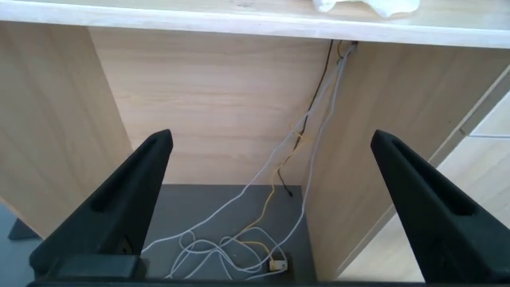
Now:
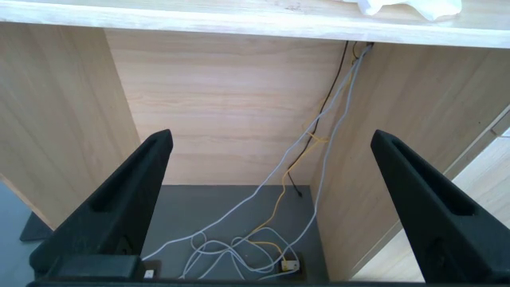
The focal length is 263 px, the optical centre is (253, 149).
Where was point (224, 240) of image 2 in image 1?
[212, 239]
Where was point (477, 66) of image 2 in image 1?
[448, 65]
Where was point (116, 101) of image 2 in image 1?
[103, 100]
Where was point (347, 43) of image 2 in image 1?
[331, 42]
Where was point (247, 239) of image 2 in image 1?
[235, 239]
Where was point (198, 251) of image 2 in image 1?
[186, 250]
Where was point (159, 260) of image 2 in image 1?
[147, 259]
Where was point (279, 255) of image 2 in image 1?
[267, 255]
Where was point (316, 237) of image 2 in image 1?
[306, 236]
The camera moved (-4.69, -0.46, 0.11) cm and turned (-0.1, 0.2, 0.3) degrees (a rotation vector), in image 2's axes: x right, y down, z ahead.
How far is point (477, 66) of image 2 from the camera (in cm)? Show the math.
Same point in image 1: (448, 65)
Lens distortion: small
Corrected for the turn = (448, 65) rotated by (0.1, -0.2, -0.3) degrees = (446, 64)
Shift in x = 446 − 477 = -31 px
Pixels from centre = 446 − 253 = 193 px
Depth = (focal length × move right − pixels from centre × move ahead) ÷ shift = (263 × (-4.69) − 193 × 0.11) ÷ (-31) = (-1233.47 − 21.23) ÷ (-31) = -1254.7 ÷ (-31) = 40.5 cm
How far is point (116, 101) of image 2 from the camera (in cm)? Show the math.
Same point in image 1: (103, 100)
Lens distortion: small
Corrected for the turn = (103, 100) rotated by (0.1, -0.2, -0.3) degrees = (101, 100)
Shift in x = 101 − 116 = -15 px
Pixels from centre = 101 − 253 = -152 px
Depth = (focal length × move right − pixels from centre × move ahead) ÷ shift = (263 × (-4.69) − (-152) × 0.11) ÷ (-15) = (-1233.47 − (-16.72)) ÷ (-15) = -1216.75 ÷ (-15) = 81.1 cm
